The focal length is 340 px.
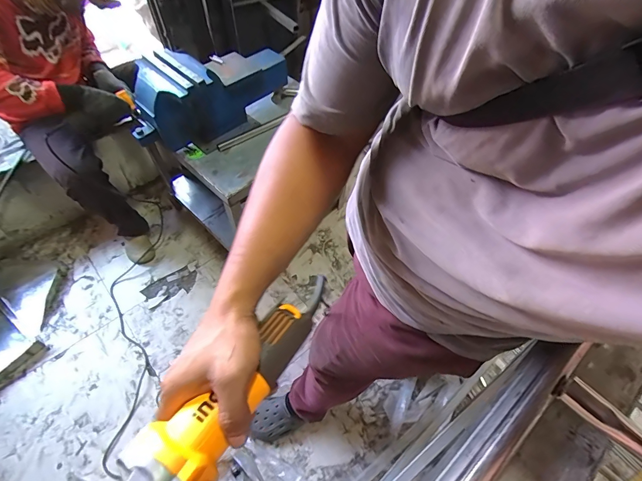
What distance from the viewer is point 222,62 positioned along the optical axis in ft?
3.675

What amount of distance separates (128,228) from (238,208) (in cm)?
70.6

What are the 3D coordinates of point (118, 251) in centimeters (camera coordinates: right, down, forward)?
(-92.5, 5.1, 156.3)

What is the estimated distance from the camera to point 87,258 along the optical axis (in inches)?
60.02

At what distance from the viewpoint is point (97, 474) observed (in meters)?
1.076

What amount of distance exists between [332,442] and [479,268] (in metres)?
1.105

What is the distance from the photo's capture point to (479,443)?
340mm

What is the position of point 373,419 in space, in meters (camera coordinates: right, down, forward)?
(0.185, 0.634, 1.213)

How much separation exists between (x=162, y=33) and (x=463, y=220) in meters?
1.405

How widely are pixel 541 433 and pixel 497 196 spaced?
0.251m

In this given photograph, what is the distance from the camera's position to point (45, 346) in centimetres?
128.2

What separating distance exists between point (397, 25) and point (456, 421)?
0.793 meters

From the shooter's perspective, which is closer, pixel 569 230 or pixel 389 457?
pixel 569 230

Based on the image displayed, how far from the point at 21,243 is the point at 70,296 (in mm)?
359

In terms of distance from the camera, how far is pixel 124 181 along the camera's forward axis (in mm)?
1764

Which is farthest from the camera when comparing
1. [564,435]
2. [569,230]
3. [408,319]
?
[408,319]

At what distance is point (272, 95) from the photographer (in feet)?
4.156

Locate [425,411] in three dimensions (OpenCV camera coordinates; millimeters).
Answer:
(364, 598, 1197)

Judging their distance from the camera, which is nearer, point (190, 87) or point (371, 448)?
point (190, 87)

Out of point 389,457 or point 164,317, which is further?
point 164,317

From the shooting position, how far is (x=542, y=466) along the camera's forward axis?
33.1 cm

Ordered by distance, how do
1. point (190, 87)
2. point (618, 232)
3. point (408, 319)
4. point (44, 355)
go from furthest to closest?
point (44, 355)
point (190, 87)
point (408, 319)
point (618, 232)

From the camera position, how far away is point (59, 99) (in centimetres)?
102.8
